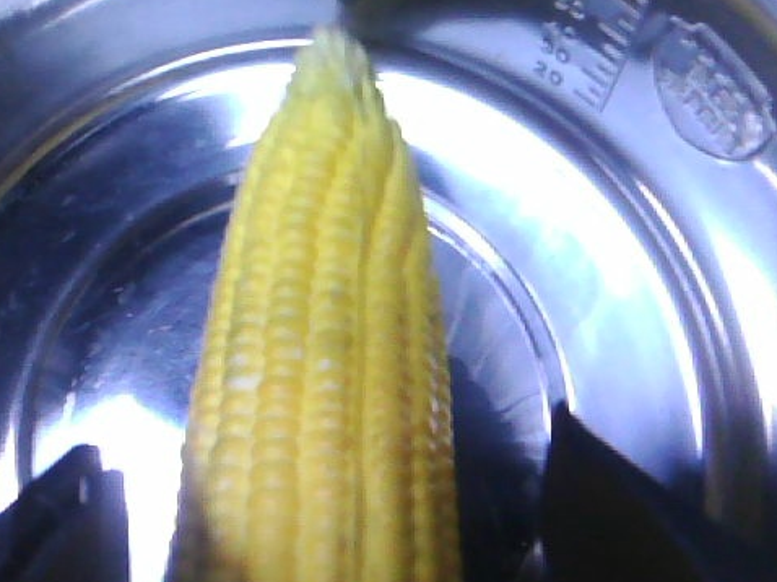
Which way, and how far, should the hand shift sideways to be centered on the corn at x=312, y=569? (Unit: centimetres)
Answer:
Left 0.3 centimeters.
